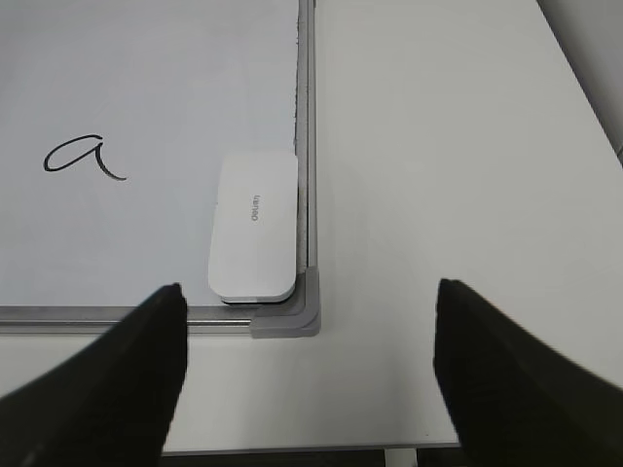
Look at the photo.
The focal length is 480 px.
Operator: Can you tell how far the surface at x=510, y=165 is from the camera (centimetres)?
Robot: Looks like 40.5 cm.
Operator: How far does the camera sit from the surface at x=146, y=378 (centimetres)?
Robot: Looks like 9.4 cm.
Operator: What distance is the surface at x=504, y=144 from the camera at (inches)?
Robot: Roughly 16.5 in.
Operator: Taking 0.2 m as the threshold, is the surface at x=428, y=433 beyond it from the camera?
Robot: Yes.
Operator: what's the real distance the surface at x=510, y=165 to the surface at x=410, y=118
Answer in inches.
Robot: Roughly 3.8 in.
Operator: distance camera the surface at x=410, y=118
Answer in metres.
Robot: I'd say 0.441 m.
